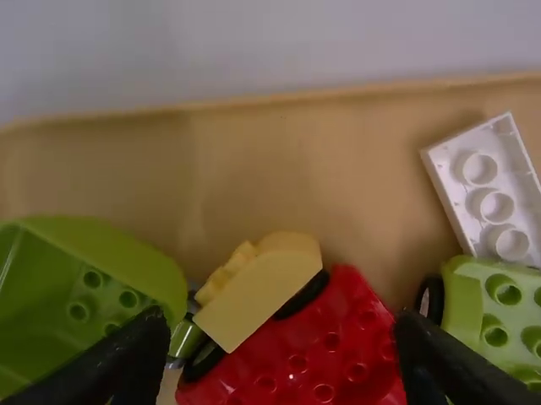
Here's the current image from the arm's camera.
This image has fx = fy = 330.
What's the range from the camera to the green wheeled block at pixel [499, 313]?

115 mm

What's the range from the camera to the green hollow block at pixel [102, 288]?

119 mm

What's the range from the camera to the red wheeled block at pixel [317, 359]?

123 mm

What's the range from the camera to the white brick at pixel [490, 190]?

122 mm

